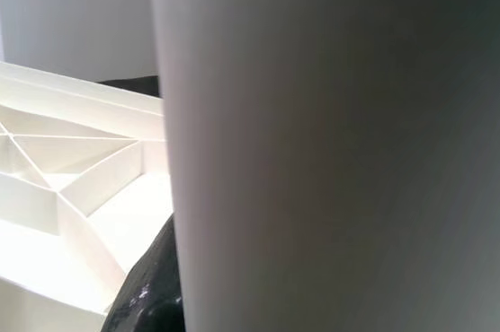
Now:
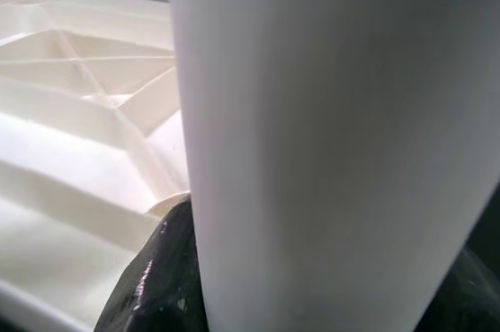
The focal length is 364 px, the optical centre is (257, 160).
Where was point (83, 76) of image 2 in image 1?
[18, 155]
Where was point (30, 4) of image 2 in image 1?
out of view
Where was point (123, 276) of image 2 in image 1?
on the gripper
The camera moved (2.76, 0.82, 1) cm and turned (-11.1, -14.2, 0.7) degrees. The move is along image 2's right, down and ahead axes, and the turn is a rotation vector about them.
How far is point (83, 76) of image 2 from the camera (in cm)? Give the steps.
Same point in image 1: (18, 155)
Lens distortion: small
With the camera's turn undone = (18, 155) rotated by (11.1, 14.2, -0.7) degrees = (128, 90)
Parallax in x = 128 - 83 = 45 px
Pixels from centre = 128 - 257 = -129 px
Depth = (focal length * move right - pixels from centre * move ahead) / parallax = (364 * 2.76 - (-129) * 1) / 45 = (1004.64 - (-129)) / 45 = 1133.64 / 45 = 25.2 cm
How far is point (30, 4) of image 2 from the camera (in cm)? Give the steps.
Same point in image 1: out of view, so can't triangulate
Depth by eye: about 35.6 cm
